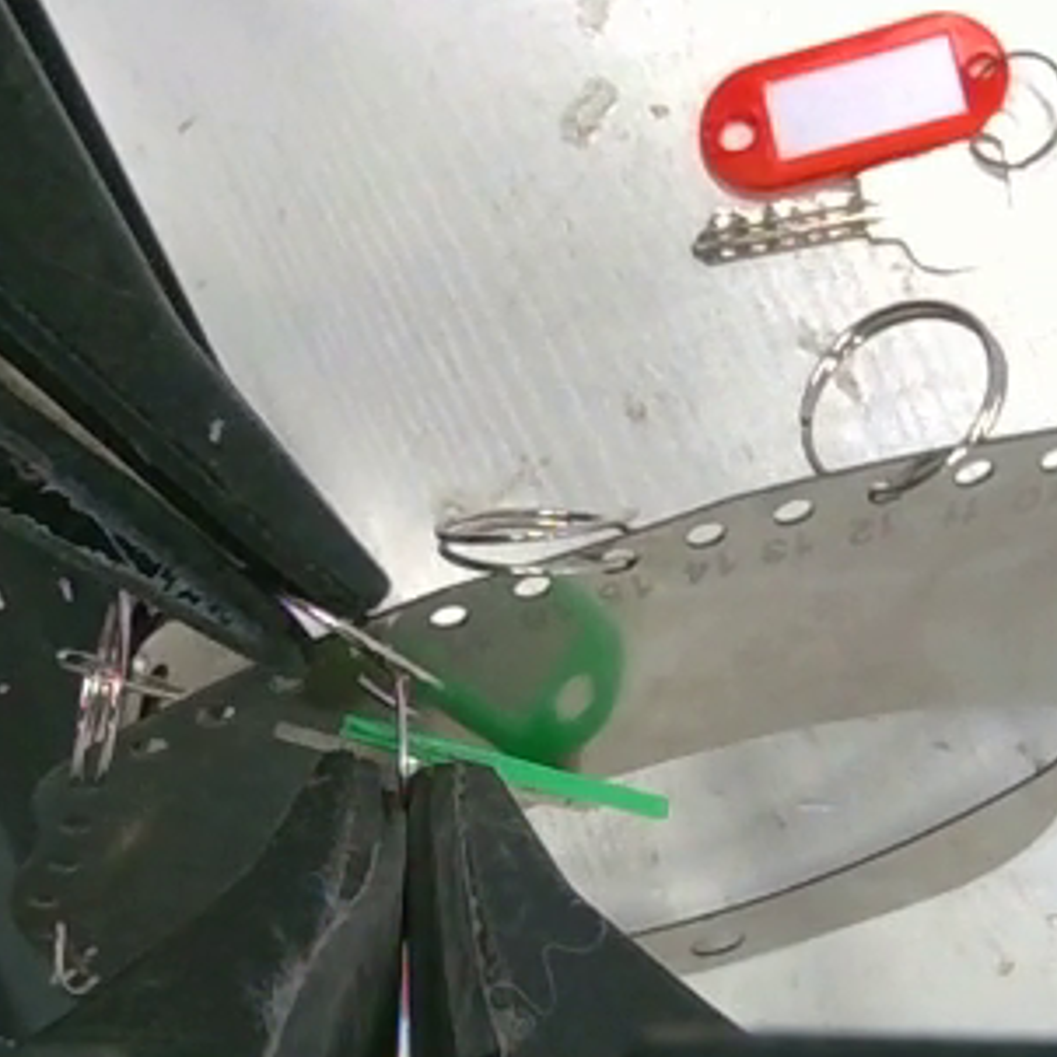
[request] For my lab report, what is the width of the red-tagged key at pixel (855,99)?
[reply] I'd put it at 2.2 centimeters.
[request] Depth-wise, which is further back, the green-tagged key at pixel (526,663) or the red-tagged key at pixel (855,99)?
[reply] That would be the red-tagged key.
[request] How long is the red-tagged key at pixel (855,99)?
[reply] close to 5.0 centimeters
